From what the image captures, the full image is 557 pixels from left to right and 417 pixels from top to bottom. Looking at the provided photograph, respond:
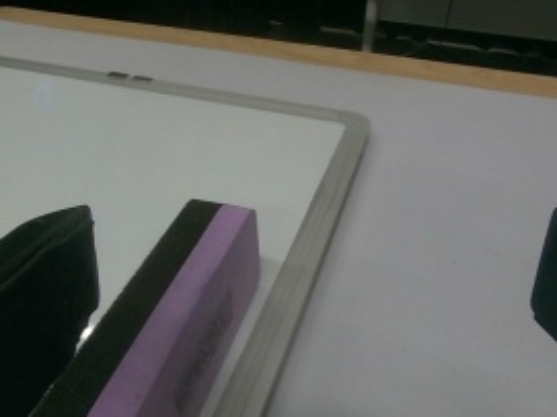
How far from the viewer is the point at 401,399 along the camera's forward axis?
0.181m

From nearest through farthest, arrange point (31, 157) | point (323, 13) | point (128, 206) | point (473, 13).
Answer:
point (128, 206), point (31, 157), point (473, 13), point (323, 13)

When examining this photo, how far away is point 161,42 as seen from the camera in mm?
523

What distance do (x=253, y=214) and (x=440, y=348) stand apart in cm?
10.1

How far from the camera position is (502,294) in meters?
0.221

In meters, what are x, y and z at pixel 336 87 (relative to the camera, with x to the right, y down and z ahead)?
(0.050, -0.106, 0.390)

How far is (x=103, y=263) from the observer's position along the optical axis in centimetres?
23.0

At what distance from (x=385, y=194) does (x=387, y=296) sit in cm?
7.9

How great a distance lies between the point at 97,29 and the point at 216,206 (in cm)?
48.2

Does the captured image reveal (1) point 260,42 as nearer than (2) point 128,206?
No

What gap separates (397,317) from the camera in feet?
0.690

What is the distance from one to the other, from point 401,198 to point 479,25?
1539 mm

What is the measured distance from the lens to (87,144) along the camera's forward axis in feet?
1.021

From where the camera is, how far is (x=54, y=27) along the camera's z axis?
1.803 feet

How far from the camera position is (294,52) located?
19.46 inches

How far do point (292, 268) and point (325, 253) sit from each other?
0.91 inches

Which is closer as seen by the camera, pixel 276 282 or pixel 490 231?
pixel 276 282

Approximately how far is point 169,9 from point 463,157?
1564 millimetres

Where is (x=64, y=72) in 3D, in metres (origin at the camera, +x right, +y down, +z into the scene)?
(-0.193, -0.123, 0.396)

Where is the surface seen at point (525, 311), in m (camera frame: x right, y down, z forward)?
(0.116, 0.048, 0.214)

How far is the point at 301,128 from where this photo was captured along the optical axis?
12.83 inches

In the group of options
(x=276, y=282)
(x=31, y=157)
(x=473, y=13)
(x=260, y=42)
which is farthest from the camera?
(x=473, y=13)
